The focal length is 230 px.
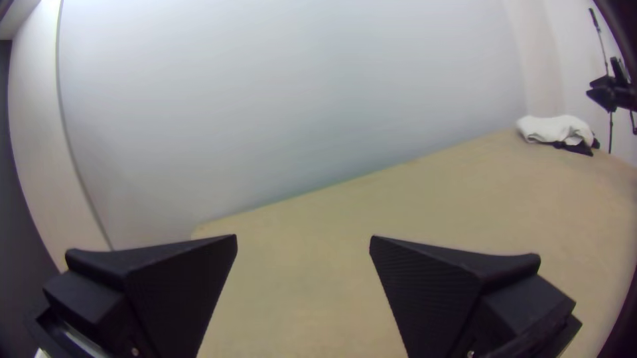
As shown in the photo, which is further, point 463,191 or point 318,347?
point 463,191

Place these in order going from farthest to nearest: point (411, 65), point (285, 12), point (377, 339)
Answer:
point (411, 65), point (285, 12), point (377, 339)

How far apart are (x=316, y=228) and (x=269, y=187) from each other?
0.224m

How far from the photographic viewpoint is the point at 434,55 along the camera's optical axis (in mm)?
549

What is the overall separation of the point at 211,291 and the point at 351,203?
0.406m

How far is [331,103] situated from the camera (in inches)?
21.81

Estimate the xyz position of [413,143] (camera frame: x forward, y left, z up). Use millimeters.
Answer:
(620, -330, 119)

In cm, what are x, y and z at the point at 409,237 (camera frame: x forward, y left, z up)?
(31.1, -16.0, -8.1)

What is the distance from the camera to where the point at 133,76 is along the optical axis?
0.444 metres

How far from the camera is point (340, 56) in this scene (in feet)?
1.703

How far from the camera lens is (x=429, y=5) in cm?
49.3

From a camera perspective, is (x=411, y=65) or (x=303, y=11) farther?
(x=411, y=65)

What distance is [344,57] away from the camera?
20.52 inches

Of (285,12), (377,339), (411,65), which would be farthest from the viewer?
(411,65)

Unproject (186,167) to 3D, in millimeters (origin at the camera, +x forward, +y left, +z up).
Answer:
(543, 301, 42)

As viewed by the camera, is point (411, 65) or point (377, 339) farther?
point (411, 65)

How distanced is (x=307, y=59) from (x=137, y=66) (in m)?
0.462

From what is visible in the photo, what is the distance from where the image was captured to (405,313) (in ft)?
0.241

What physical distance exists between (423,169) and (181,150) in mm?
618

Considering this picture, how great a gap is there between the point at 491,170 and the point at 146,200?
90.4cm

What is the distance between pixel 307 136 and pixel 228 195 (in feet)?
0.846

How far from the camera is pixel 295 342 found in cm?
20.0

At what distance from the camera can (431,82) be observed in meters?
0.574
